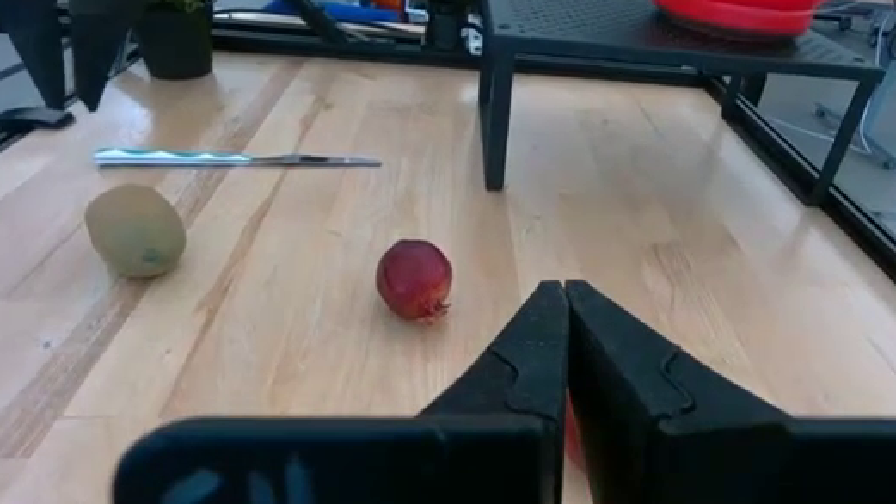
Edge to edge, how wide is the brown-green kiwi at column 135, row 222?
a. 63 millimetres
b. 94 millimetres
a. 63 millimetres
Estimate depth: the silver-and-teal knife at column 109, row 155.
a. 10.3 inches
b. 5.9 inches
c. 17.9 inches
c. 17.9 inches
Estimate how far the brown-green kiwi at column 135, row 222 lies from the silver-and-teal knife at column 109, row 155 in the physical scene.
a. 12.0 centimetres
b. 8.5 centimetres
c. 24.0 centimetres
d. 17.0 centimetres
d. 17.0 centimetres
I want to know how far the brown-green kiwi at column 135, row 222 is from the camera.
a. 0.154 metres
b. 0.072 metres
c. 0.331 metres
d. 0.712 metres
c. 0.331 metres
